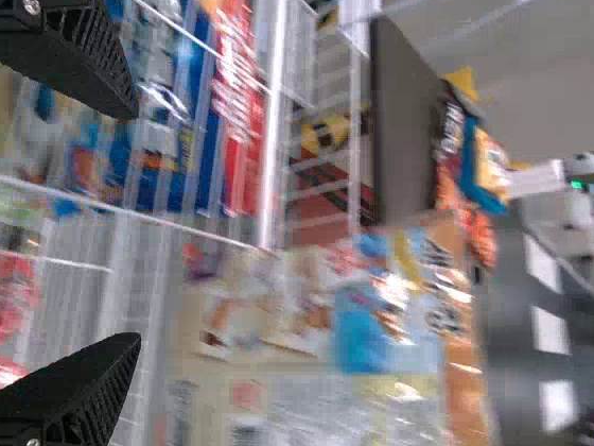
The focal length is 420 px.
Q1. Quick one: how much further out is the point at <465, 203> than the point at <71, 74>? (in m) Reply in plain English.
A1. In this image, the point at <465, 203> is behind the point at <71, 74> by roughly 1.11m.

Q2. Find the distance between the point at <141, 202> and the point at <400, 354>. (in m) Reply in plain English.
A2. Between the point at <141, 202> and the point at <400, 354>, the distance is 0.27m.

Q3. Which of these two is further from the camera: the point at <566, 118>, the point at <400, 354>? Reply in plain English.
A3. Between the point at <566, 118> and the point at <400, 354>, the object deeper in the scene is the point at <566, 118>.

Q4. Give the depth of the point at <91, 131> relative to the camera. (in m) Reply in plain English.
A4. The point at <91, 131> appears at a camera distance of 0.38m.

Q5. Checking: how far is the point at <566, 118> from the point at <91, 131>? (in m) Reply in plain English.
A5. The distance from the point at <566, 118> to the point at <91, 131> is 1.72m.

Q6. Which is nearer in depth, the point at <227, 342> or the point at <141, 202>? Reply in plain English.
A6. Of the point at <227, 342> and the point at <141, 202>, the camera is closer to the point at <227, 342>.

